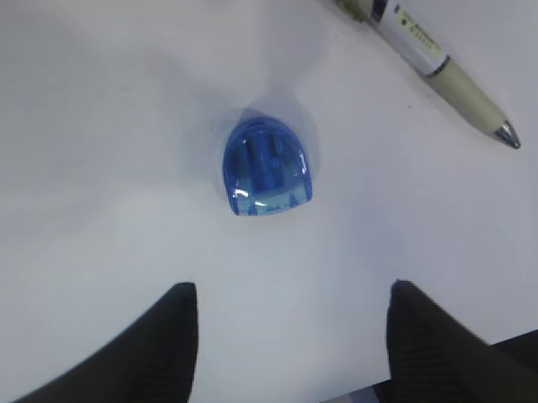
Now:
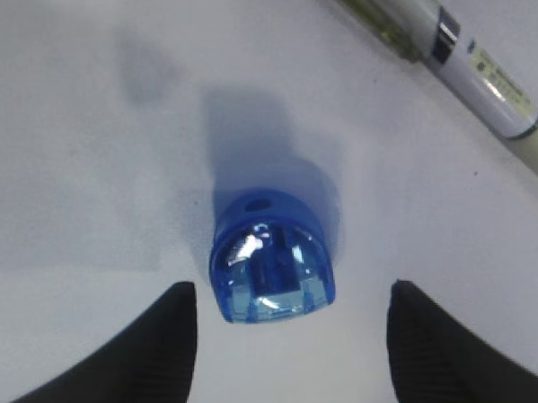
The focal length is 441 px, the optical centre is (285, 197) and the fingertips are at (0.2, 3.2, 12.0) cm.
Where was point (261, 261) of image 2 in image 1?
[259, 164]
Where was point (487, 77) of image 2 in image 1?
[408, 29]
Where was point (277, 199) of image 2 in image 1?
[270, 121]
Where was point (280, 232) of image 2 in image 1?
[272, 141]
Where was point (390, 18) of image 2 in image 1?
out of view
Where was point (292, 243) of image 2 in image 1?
[281, 150]
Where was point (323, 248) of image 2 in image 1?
[304, 157]
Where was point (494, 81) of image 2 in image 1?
[413, 32]
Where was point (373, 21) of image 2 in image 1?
out of view
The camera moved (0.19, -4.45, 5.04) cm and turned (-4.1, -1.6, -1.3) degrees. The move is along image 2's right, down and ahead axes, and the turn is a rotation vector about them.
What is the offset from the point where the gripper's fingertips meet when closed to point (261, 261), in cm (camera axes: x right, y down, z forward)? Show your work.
In image 1: (259, 164)
Lens distortion: small
Corrected for the turn = (259, 164) rotated by (4.1, 1.6, 1.3) degrees = (272, 132)
Parallax in y = 132 − 261 = -129 px
Pixels from centre = 132 − 197 = -65 px
Depth = (focal length × move down − pixels from centre × move ahead) / parallax = (441 × (-4.45) − (-65) × 5.04) / (-129) = (-1962.45 − (-327.6)) / (-129) = -1634.85 / (-129) = 12.7 cm
Right of the camera = (x − centre x) × depth / focal length = (261 − 285) × 12.7 / 441 = -0.7 cm
Down from the camera = (y − centre y) × depth / focal length = (261 − 197) × 12.7 / 441 = 1.8 cm
Offset = (right, down, depth) − fingertips = (-0.7, 1.8, 12.7) − (0.2, 3.2, 12.0) = (-0.9, -1.4, 0.7) cm
If I closed now, would that point be between the fingertips? maybe
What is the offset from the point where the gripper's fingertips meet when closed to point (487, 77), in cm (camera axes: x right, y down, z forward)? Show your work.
In image 1: (408, 29)
Lens distortion: small
Corrected for the turn = (408, 29) rotated by (4.1, 1.6, 1.3) degrees = (430, -7)
Parallax in y = -7 − 77 = -84 px
Pixels from centre = -7 − 197 = -204 px
Depth = (focal length × move down − pixels from centre × move ahead) / parallax = (441 × (-4.45) − (-204) × 5.04) / (-84) = (-1962.45 − (-1028.16)) / (-84) = -934.29 / (-84) = 11.1 cm
Right of the camera = (x − centre x) × depth / focal length = (487 − 285) × 11.1 / 441 = 5.1 cm
Down from the camera = (y − centre y) × depth / focal length = (77 − 197) × 11.1 / 441 = -3.0 cm
Offset = (right, down, depth) − fingertips = (5.1, -3.0, 11.1) − (0.2, 3.2, 12.0) = (4.9, -6.2, -0.9) cm
If I closed now, would that point be between the fingertips? no
